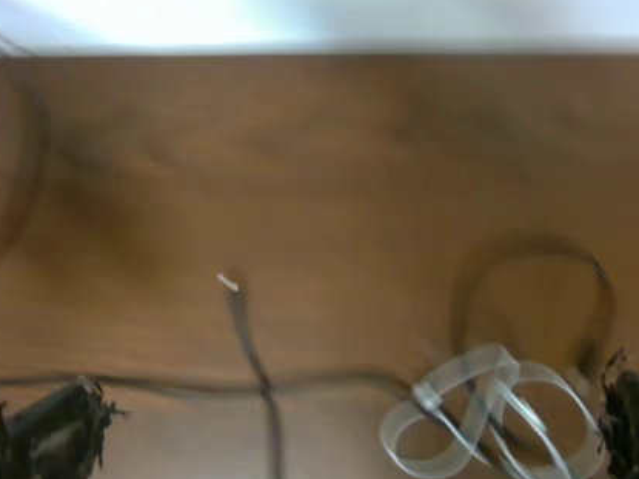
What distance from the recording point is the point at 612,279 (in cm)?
45.8

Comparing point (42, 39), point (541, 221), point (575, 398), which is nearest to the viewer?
point (575, 398)

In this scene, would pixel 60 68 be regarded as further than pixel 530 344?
Yes

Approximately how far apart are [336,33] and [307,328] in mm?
284

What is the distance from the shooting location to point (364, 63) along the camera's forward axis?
20.34 inches

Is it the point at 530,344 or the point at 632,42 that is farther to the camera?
the point at 632,42

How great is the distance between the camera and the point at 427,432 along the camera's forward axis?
0.433 meters

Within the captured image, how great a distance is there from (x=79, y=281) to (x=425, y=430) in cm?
34.5

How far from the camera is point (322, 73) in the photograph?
51.6cm

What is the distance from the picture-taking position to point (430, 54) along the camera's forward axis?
516 mm

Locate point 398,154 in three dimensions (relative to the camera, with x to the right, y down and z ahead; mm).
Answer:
(78, -84, 493)

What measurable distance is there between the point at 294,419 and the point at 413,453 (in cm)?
10.8

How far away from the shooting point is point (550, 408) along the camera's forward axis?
0.433 meters

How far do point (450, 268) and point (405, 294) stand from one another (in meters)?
0.049

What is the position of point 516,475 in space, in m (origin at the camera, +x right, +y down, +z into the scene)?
(0.171, 0.204, 0.421)

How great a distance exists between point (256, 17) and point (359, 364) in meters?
0.332

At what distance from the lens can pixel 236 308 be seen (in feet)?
1.522

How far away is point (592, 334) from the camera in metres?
0.446

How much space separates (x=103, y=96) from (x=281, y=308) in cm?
28.5

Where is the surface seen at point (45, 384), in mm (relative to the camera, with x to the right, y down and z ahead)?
(-245, 130, 454)

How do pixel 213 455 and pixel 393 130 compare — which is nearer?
pixel 213 455

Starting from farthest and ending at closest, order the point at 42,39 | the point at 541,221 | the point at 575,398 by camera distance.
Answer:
the point at 42,39
the point at 541,221
the point at 575,398

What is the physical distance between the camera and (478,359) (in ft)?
1.462
